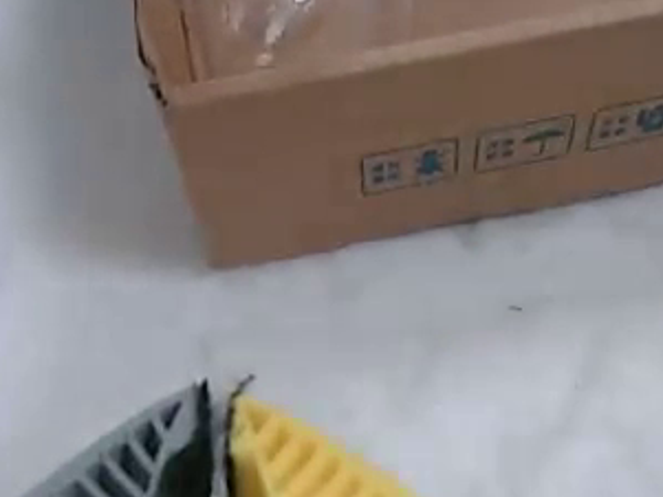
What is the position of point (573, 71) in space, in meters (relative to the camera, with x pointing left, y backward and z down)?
(-0.044, -0.182, -0.032)

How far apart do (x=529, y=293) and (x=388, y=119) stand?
4.9 centimetres

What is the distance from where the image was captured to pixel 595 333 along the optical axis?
0.197m

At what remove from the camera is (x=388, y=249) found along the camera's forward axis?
21.3 centimetres

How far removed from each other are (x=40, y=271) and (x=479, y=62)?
10.7 cm

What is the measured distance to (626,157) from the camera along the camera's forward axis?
0.680 ft

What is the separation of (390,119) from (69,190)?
0.089 meters

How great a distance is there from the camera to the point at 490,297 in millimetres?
204

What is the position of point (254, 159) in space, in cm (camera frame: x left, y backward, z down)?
(1.4, -18.4, -1.7)

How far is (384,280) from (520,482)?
0.050 metres

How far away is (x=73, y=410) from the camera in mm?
197

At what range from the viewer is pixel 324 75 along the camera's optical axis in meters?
0.171

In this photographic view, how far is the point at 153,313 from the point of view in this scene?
209 millimetres

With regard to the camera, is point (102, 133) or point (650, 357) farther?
point (102, 133)

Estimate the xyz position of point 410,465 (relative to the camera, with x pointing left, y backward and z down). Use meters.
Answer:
(-0.015, -0.187, 0.041)

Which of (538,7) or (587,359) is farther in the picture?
(538,7)

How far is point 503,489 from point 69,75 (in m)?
0.153

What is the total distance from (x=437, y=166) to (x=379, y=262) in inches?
1.03

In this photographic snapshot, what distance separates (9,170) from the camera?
24.0 cm

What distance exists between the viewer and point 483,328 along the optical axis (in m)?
0.200
